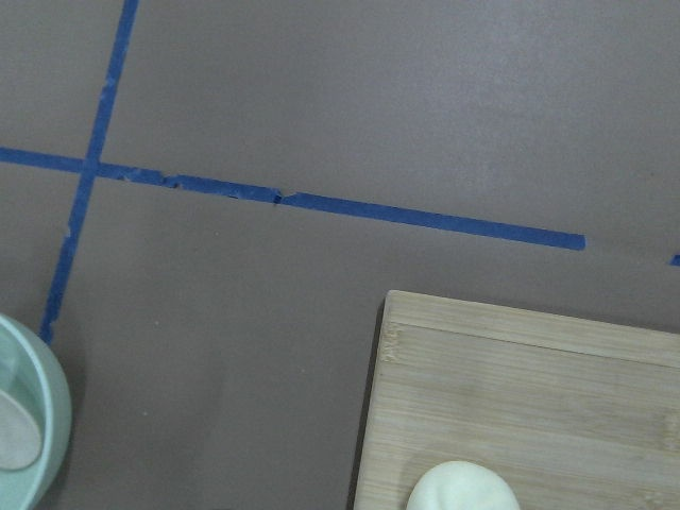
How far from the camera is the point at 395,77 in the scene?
1.079ft

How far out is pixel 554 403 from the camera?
0.917ft

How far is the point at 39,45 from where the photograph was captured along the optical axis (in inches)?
13.39

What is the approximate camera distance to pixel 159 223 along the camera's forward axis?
31.8cm

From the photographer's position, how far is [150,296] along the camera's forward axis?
311 mm

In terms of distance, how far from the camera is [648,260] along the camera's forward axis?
1.000 ft

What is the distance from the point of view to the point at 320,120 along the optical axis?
0.326 m

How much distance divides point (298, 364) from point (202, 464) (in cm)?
8.1

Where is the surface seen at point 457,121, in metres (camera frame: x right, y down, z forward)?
(0.076, -0.086, 0.322)

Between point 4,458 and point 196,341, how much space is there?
125 mm

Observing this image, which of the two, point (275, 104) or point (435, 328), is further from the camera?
point (275, 104)

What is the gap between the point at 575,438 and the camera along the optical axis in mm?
276

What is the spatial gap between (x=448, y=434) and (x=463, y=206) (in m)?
0.138

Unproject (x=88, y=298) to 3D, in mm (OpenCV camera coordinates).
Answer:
(-160, 28, 311)

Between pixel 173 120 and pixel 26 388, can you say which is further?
pixel 173 120

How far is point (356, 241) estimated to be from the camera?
313 millimetres

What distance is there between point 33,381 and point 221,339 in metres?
0.110

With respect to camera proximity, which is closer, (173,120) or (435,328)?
(435,328)

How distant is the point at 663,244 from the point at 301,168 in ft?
0.766

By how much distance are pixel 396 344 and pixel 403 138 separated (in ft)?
0.438

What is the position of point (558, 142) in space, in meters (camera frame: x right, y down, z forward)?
(0.141, -0.072, 0.318)
